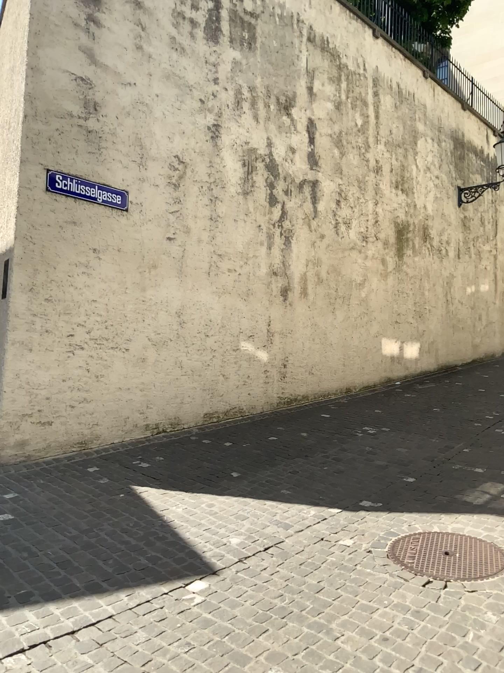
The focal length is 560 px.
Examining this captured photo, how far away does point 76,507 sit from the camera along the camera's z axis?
411 cm

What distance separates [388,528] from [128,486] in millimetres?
2075

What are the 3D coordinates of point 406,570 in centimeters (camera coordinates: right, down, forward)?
(91, 139, 330)

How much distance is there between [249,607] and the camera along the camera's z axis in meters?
2.88

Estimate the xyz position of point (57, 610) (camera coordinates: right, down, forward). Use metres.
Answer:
(-0.99, 1.39, 2.84)

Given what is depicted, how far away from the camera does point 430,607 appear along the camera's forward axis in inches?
114

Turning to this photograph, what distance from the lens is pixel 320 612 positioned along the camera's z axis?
2832 mm

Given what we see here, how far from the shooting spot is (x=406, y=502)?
14.7ft

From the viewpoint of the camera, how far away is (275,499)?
15.0 ft

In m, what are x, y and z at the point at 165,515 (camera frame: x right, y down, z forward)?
(-0.64, 1.32, 4.08)

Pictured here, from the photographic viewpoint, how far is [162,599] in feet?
9.71

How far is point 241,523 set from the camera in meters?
4.05

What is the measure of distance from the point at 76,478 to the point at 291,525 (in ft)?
6.26

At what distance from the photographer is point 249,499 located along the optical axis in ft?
14.9
